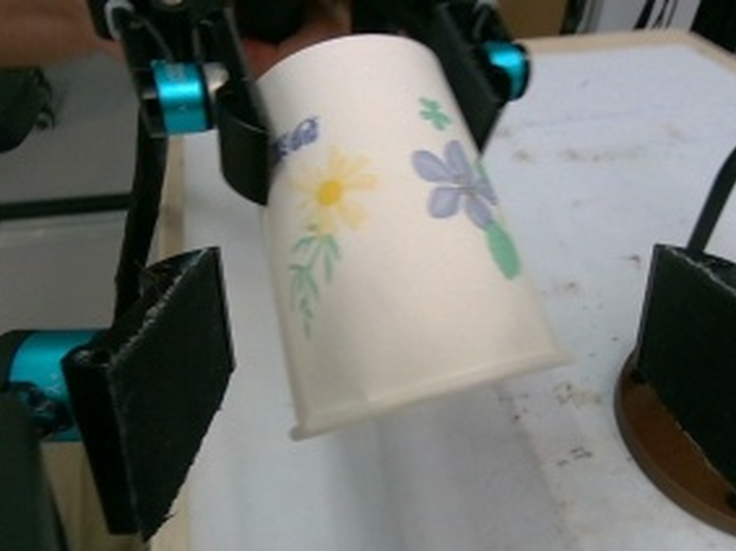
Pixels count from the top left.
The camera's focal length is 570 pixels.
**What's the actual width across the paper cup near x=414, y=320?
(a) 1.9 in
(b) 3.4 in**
a

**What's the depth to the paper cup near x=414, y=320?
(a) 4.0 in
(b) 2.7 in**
a

